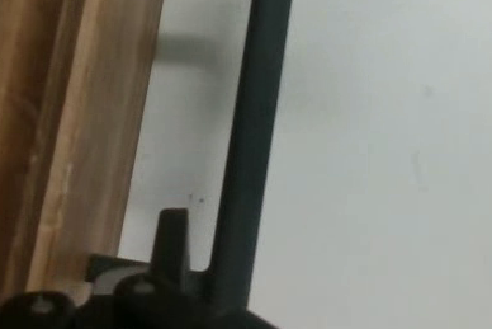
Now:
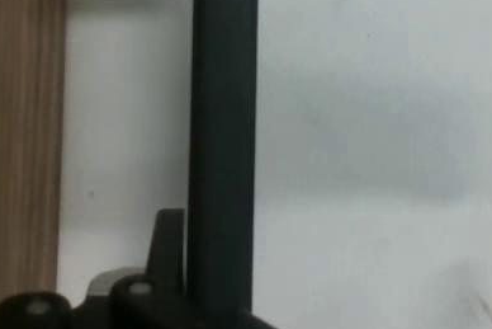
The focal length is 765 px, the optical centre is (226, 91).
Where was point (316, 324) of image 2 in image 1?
out of view
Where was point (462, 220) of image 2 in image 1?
out of view
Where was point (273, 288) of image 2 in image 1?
out of view
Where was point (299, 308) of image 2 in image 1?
out of view
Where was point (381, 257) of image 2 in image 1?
out of view
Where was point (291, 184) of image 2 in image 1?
out of view
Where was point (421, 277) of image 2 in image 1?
out of view
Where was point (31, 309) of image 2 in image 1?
on the gripper
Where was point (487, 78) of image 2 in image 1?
out of view
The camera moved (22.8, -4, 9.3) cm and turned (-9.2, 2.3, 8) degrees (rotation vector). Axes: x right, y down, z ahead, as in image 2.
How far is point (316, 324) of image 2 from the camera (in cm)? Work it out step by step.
In image 1: out of view, so can't triangulate
Depth ≈ 24.0 cm
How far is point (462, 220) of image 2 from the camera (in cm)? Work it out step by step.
In image 1: out of view, so can't triangulate
Depth ≈ 24.2 cm
